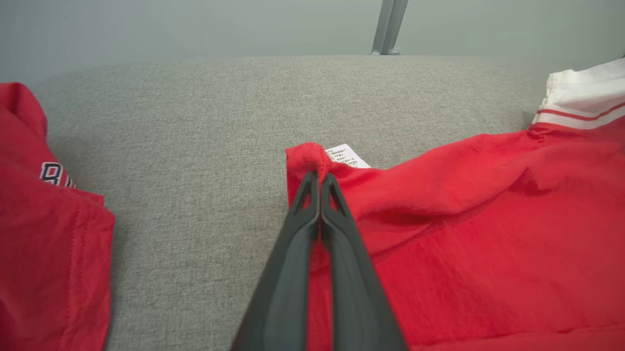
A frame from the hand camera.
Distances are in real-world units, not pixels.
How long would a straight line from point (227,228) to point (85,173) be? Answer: 0.115 meters
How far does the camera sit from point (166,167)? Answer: 0.167 meters
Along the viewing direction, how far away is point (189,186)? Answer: 0.158 meters
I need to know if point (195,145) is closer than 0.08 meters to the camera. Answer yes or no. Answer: no
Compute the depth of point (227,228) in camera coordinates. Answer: 0.141 meters
